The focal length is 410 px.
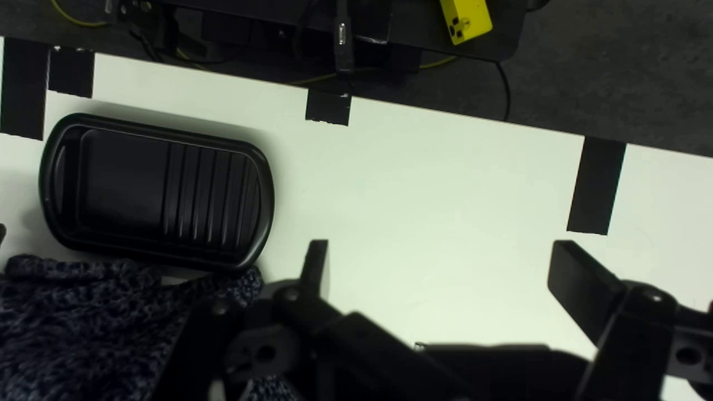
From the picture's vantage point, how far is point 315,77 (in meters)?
1.18

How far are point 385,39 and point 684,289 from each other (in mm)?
471

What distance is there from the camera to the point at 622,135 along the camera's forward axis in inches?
49.22

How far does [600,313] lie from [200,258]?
0.43 metres

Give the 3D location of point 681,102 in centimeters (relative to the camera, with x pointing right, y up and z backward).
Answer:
(97.4, 30.0, -123.5)

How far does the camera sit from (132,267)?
0.44m

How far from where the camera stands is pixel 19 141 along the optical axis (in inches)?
18.63

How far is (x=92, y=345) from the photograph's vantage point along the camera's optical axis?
360 mm

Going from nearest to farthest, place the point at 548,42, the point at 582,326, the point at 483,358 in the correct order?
the point at 483,358
the point at 582,326
the point at 548,42

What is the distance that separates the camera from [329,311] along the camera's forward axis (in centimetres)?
10.6

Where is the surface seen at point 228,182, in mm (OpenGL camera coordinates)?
(-153, 22, -480)

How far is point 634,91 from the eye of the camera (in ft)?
4.04

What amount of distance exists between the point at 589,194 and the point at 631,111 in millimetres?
973

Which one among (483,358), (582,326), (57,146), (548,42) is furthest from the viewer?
(548,42)

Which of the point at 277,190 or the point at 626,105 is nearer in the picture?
the point at 277,190

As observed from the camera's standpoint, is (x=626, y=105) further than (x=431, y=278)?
Yes

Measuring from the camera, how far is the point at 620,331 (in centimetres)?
9.2

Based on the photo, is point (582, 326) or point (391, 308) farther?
point (391, 308)

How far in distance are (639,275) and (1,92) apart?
778mm

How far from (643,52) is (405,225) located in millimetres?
1170

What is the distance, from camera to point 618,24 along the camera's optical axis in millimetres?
1201

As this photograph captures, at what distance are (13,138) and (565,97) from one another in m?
1.30

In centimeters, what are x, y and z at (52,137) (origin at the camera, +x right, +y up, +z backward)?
(-33.2, 7.0, -44.4)
